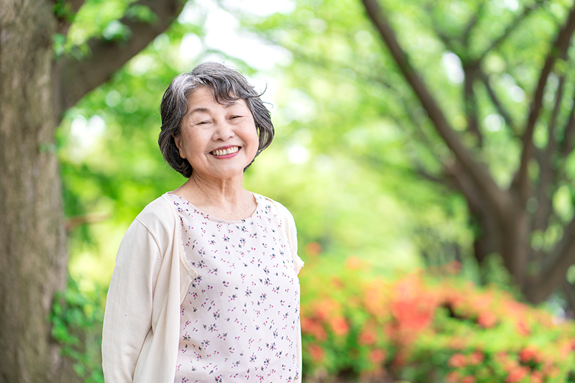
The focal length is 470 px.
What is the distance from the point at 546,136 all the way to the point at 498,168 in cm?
222

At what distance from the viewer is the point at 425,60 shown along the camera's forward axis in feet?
27.3

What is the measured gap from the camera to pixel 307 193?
12.6 m

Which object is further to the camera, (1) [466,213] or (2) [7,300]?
(1) [466,213]

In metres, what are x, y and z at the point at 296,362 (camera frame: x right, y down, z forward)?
(0.03, 0.60, 1.66)

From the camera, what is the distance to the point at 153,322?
1.39m

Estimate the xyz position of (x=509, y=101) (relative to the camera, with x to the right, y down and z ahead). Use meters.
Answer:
(4.18, -1.69, 8.90)

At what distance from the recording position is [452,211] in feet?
30.5

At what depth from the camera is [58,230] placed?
2799mm

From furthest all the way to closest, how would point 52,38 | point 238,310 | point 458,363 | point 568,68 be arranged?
point 568,68, point 458,363, point 52,38, point 238,310

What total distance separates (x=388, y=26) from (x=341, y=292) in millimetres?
3084

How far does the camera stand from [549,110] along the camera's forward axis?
7.52 meters

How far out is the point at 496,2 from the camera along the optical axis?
6723 mm

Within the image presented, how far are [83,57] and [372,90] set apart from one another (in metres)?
5.91

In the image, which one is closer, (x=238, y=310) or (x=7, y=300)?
(x=238, y=310)

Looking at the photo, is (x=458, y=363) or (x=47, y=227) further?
(x=458, y=363)

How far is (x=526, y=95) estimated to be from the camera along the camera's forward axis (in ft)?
26.2

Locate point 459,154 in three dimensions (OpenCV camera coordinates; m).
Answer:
(2.32, -0.50, 6.35)

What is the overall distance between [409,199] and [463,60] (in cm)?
332

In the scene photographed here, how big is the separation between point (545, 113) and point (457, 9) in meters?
2.20

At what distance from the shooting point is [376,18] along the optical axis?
5.20m

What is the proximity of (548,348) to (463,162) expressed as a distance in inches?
118

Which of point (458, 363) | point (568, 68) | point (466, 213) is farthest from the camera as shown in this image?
point (466, 213)
